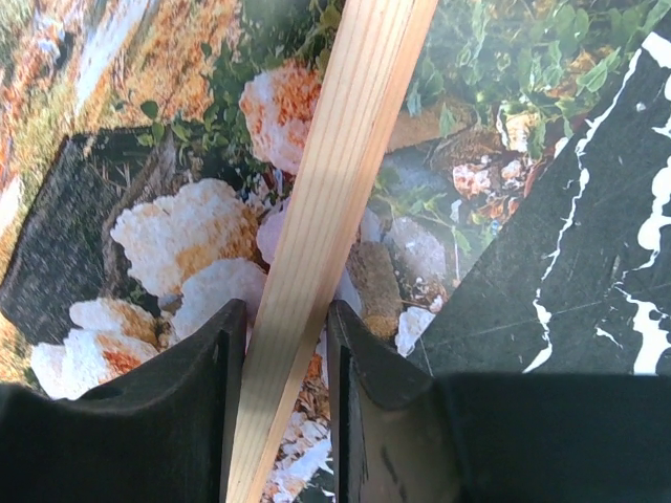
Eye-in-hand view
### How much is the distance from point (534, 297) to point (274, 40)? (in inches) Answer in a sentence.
The Euclidean distance from point (534, 297) to point (274, 40) measures 4.3in.

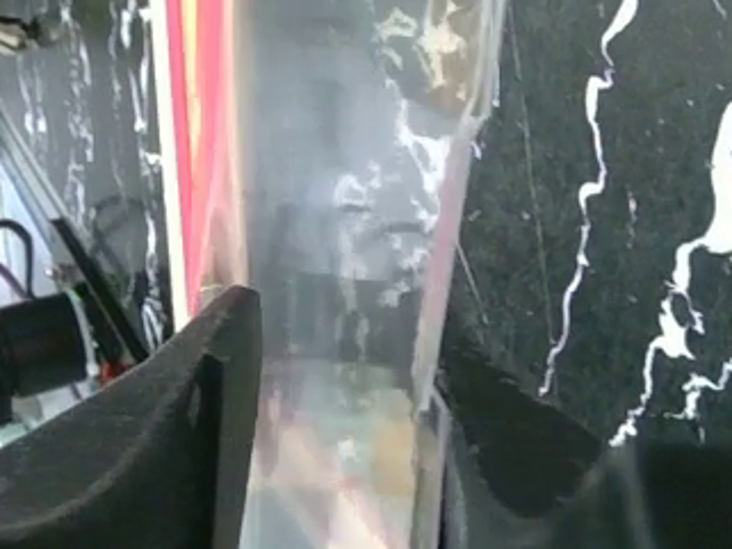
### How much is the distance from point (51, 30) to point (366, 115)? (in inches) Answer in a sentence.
The Euclidean distance from point (51, 30) to point (366, 115) measures 15.3in.

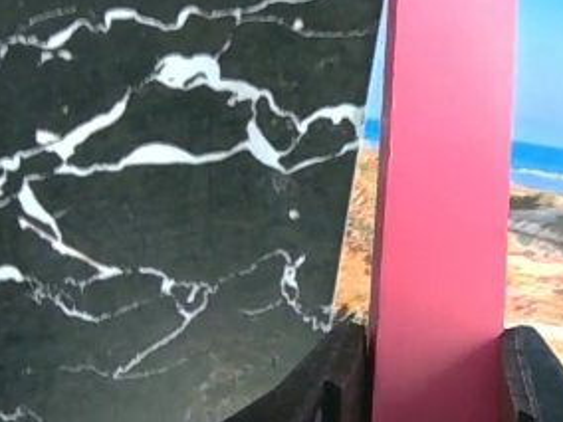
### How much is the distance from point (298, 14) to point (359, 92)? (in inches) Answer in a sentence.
The Euclidean distance from point (298, 14) to point (359, 92) measures 1.3in.

